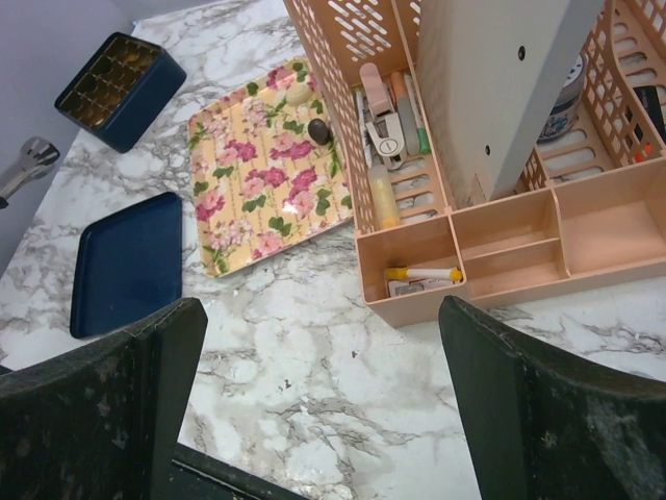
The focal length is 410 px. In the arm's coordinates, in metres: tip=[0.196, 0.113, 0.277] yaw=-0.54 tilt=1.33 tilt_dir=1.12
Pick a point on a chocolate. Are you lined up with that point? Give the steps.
Chocolate: pixel (319, 129)
Going straight down, the gripper lands at: (435, 390)
Offset right in the image: about -0.105 m
Offset up in the image: about 0.319 m
Image right, in the arm's axes = (cos(yaw), sin(yaw)) = (cos(-0.54), sin(-0.54)) = (0.858, -0.514)
Image up, in the arm's axes = (-sin(yaw), cos(yaw)) = (0.514, 0.858)
Move = offset right * image right + offset up * image up = -0.105 * (0.858, -0.514) + 0.319 * (0.514, 0.858) = (0.074, 0.328) m
Goal = tip + move = (0.196, 0.113) + (0.074, 0.328) = (0.270, 0.441) m
Length of the move = sqrt(0.074^2 + 0.328^2) = 0.336 m
Lined up (within 0.02 m)? 0.336 >= 0.02, so no
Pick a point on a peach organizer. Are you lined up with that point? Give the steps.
Peach organizer: pixel (500, 224)
Going straight down, the gripper lands at: (435, 390)
Offset right in the image: about 0.079 m
Offset up in the image: about 0.130 m
Image right, in the arm's axes = (cos(yaw), sin(yaw)) = (cos(-0.54), sin(-0.54)) = (0.858, -0.514)
Image up, in the arm's axes = (-sin(yaw), cos(yaw)) = (0.514, 0.858)
Move = offset right * image right + offset up * image up = 0.079 * (0.858, -0.514) + 0.130 * (0.514, 0.858) = (0.135, 0.071) m
Goal = tip + move = (0.196, 0.113) + (0.135, 0.071) = (0.331, 0.184) m
Length of the move = sqrt(0.135^2 + 0.071^2) = 0.153 m
Lined up (within 0.02 m)? 0.153 >= 0.02, so no
